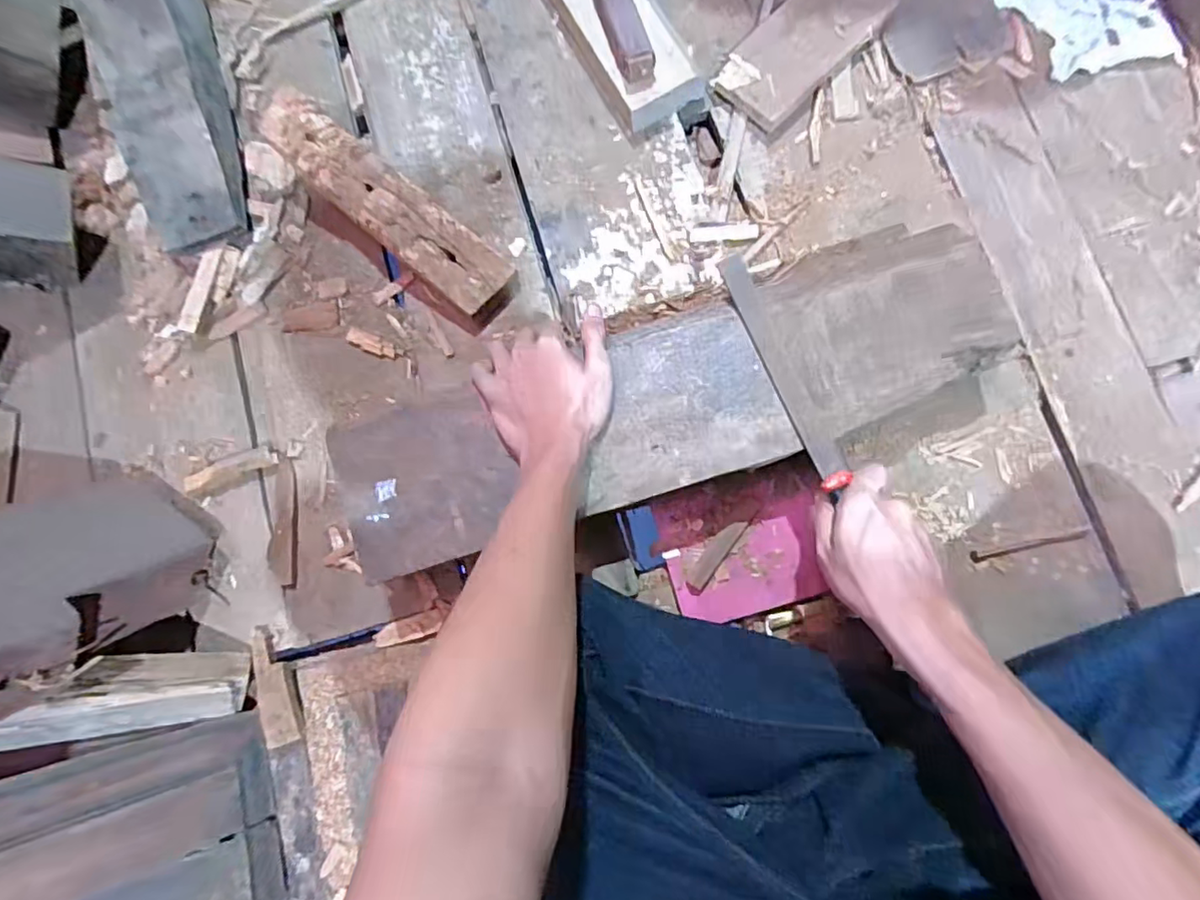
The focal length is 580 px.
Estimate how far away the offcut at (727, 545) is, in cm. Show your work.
Edges: (756, 508), (693, 594)
True size ≈ 9.8 cm
Size in pixels = √((756 − 693)² + (594 − 508)²) = 107 px
Depth = focal length × true size ÷ size in pixels = 580 × 9.8 ÷ 107 = 53.1 cm
